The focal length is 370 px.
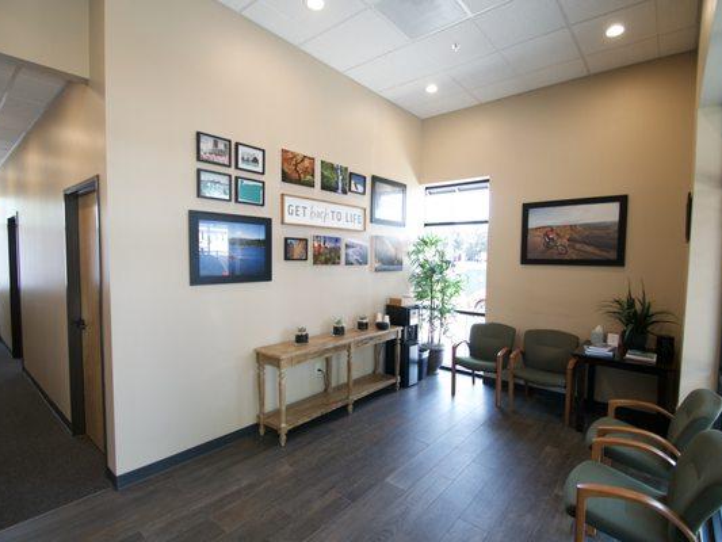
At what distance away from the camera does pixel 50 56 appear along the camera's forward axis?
258cm

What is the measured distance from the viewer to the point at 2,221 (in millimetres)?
6103

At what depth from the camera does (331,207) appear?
4.04 m

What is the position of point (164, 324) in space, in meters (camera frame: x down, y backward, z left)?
(0.40, -2.79, 1.47)

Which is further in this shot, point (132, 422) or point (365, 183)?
point (365, 183)

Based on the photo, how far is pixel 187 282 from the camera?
2897mm

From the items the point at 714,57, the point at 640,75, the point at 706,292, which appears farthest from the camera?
the point at 640,75

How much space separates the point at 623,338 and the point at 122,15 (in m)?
4.96

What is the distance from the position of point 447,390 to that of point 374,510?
2.35 metres

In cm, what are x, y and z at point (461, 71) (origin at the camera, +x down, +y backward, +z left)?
(-216, -395, -109)

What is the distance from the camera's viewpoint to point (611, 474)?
1.99 meters

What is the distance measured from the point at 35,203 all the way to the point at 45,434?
96.5 inches

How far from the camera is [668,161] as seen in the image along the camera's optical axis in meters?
3.53

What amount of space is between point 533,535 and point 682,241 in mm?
3060

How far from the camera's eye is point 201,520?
2.28 metres

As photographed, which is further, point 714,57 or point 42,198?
point 42,198

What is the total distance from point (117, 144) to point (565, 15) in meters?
3.61

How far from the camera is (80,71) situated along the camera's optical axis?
8.79 ft

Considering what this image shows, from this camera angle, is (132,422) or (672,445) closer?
(672,445)

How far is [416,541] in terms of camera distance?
2.10 meters

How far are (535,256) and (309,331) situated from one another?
278cm

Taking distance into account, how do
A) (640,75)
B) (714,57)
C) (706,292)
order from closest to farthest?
1. (714,57)
2. (706,292)
3. (640,75)

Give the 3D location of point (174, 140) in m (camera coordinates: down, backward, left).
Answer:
(-0.99, -2.80, 1.41)
